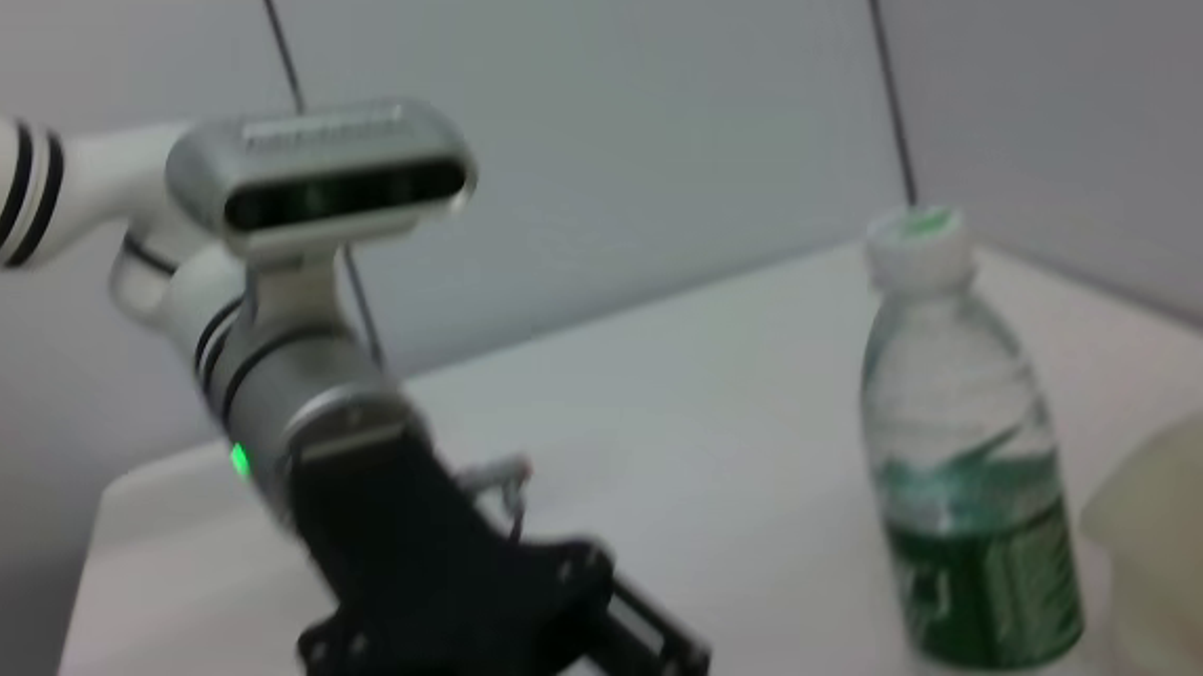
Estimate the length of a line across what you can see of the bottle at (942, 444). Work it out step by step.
Actual span ≈ 5.8 cm
Endpoints: (867, 460), (1052, 423)
Span in the image = √((1052 - 867)² + (460 - 423)²) = 189 px
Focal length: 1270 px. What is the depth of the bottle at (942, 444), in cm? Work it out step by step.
Distance = focal length · actual span / span in the image = 1270 · 5.8 / 189 = 39.0 cm
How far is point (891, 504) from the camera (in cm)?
41.9
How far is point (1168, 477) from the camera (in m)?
0.455
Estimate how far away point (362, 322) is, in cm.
88.5
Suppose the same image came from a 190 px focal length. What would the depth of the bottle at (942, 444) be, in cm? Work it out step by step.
Distance = focal length · actual span / span in the image = 190 · 5.8 / 189 = 5.8 cm
